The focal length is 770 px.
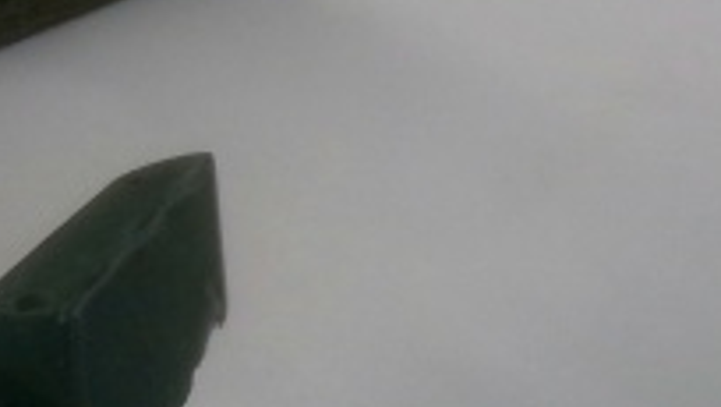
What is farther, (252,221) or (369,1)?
(369,1)

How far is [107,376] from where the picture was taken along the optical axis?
2.85 inches

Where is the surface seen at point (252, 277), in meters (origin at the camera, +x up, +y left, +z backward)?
(-0.024, 0.035, -0.265)

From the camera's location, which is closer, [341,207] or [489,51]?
[341,207]

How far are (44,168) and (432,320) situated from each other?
175mm

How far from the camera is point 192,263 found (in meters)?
0.09

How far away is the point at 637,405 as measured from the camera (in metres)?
0.21

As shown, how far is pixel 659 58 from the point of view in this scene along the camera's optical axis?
1.065ft

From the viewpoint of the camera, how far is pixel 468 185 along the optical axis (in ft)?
0.93

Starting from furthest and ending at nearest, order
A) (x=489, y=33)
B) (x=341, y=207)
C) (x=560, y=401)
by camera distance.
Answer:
(x=489, y=33) > (x=341, y=207) > (x=560, y=401)

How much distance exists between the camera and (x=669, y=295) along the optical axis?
23.7cm

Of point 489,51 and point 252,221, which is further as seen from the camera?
point 489,51

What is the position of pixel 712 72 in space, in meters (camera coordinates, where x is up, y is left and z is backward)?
(0.056, -0.152, -0.313)

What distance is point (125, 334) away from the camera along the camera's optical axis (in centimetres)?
7.5

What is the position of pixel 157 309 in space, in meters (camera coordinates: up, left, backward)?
(-0.011, 0.020, -0.081)

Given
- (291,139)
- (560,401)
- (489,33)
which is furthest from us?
(489,33)

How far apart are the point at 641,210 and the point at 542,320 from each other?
6.0 cm

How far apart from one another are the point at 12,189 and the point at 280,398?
0.499 ft

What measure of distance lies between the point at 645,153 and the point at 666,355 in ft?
0.30

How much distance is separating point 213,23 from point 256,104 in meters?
0.08

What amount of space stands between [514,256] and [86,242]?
19.5 cm

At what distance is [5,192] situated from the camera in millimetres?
312

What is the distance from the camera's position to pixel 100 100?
35.0cm
